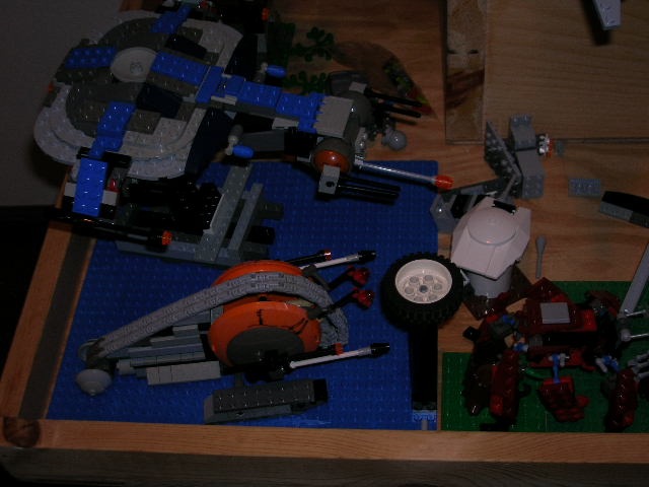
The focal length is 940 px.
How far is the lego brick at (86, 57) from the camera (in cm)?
60.5
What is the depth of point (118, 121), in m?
0.566
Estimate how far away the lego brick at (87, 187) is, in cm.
55.5
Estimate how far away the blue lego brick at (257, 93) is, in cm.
57.5
